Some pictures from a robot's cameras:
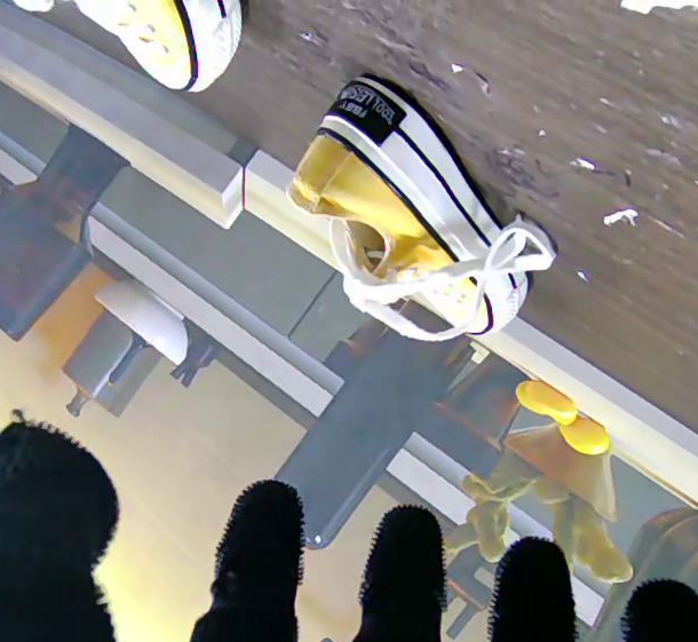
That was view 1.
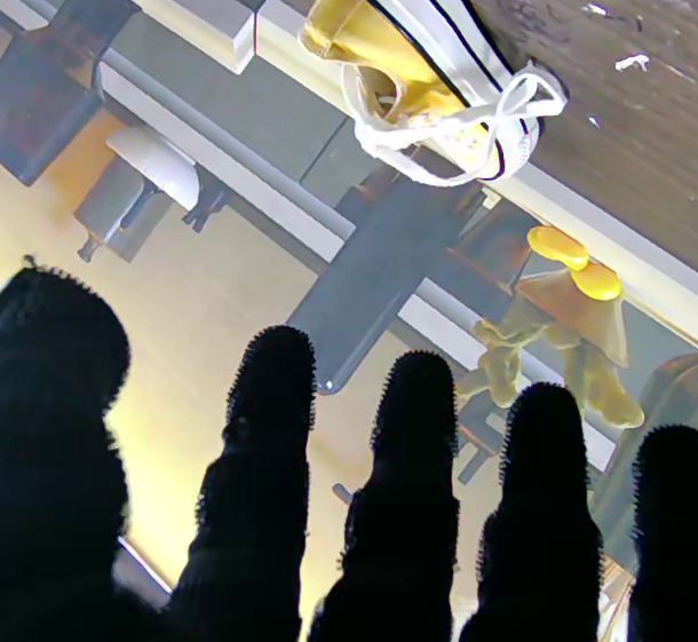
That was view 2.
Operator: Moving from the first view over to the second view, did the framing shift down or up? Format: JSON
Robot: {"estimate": "down"}
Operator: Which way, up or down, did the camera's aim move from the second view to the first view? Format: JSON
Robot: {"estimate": "up"}
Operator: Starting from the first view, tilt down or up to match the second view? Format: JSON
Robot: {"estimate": "down"}
